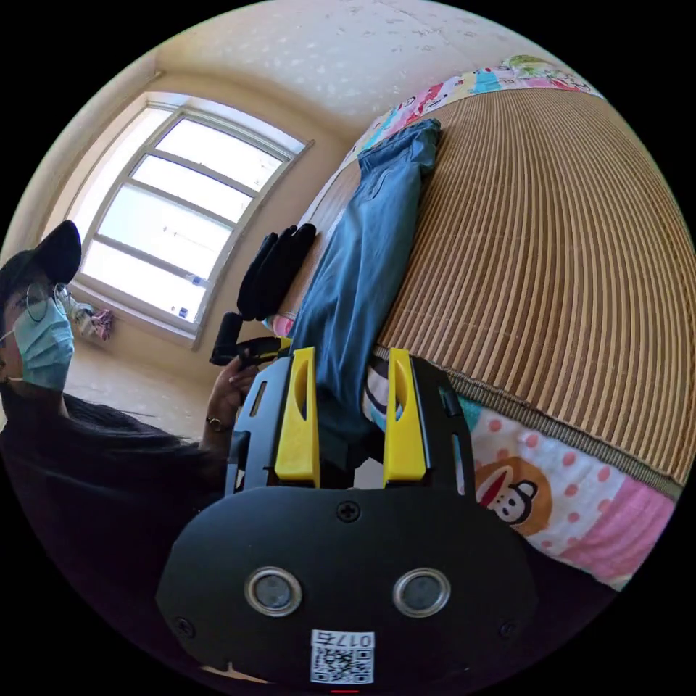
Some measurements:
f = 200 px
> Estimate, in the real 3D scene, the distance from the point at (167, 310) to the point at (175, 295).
approximately 13.0 centimetres
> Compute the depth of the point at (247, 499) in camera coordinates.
approximately 4.6 centimetres
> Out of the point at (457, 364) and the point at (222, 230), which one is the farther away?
the point at (222, 230)
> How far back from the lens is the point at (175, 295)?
approximately 114.6 centimetres
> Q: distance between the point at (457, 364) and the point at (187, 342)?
approximately 162.6 centimetres
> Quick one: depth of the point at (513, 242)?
approximately 12.5 centimetres
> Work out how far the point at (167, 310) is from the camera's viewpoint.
approximately 114.0 centimetres
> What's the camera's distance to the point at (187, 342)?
approximately 119.6 centimetres
